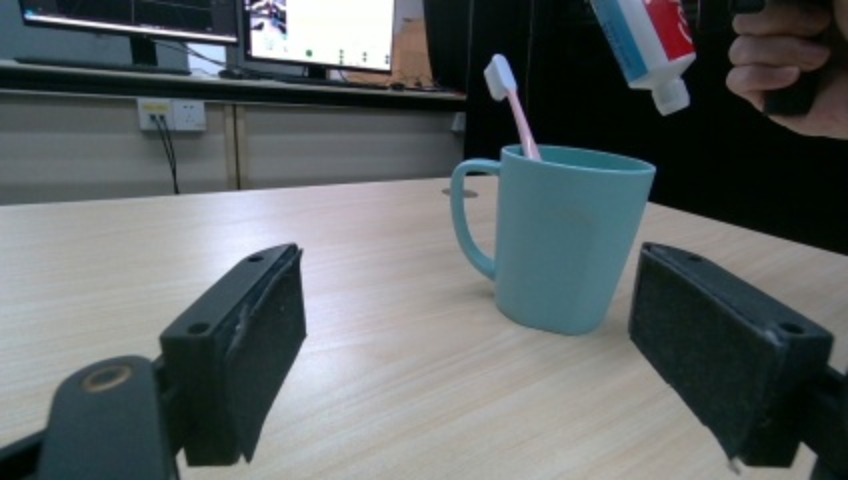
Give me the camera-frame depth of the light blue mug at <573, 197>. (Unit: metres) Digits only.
0.223
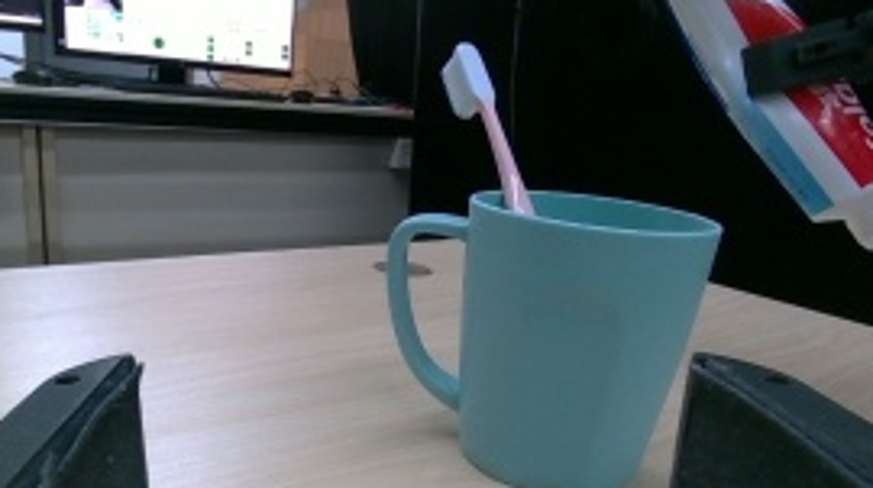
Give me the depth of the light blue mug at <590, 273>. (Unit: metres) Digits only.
0.221
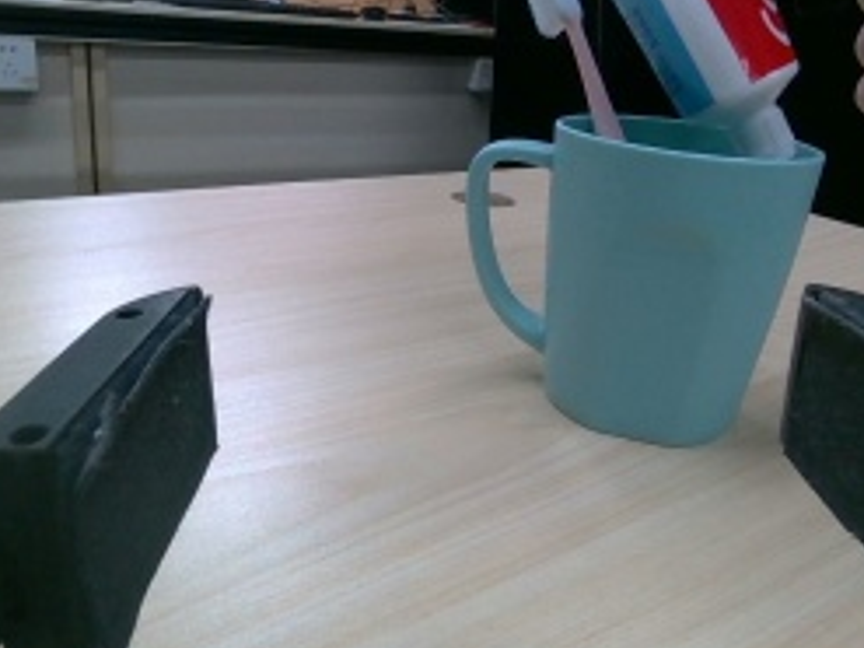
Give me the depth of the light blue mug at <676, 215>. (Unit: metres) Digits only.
0.225
